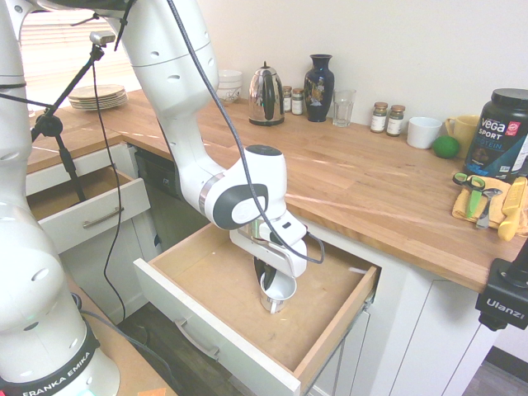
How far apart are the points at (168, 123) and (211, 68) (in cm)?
12.7
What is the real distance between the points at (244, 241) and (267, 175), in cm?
20.8
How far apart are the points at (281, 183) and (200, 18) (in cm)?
30.6
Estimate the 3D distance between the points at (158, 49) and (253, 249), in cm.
45.2
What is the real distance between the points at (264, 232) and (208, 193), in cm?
14.5
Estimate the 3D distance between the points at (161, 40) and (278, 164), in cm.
28.5
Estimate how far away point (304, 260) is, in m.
0.643
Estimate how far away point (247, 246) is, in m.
0.724
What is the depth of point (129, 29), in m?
0.365
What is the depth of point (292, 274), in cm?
64.8
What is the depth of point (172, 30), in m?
0.367
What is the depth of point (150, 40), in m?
0.369
